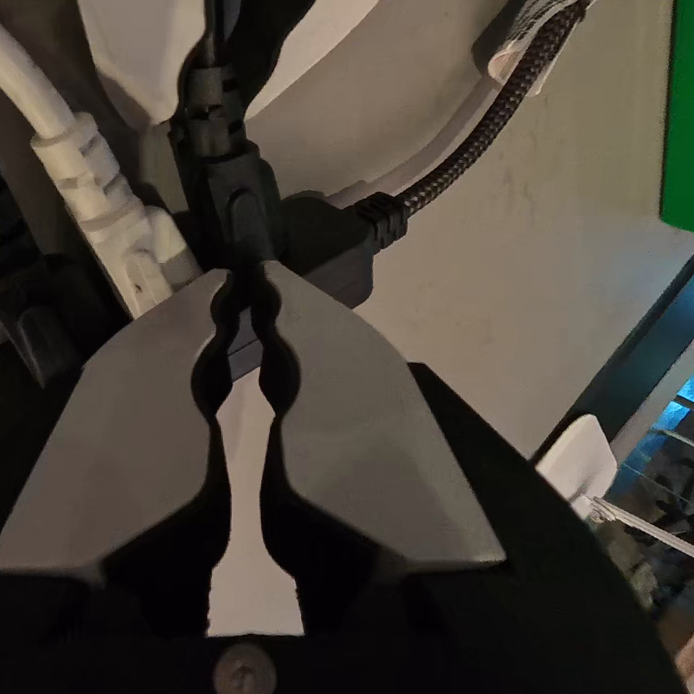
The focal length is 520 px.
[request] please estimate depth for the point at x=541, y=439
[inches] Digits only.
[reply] 16.1
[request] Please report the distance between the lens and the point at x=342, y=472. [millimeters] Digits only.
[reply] 79
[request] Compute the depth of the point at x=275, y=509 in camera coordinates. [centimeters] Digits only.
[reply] 7.8
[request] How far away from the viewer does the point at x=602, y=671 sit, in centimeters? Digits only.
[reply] 6.2
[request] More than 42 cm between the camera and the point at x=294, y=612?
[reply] no
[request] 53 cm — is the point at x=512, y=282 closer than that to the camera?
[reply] yes
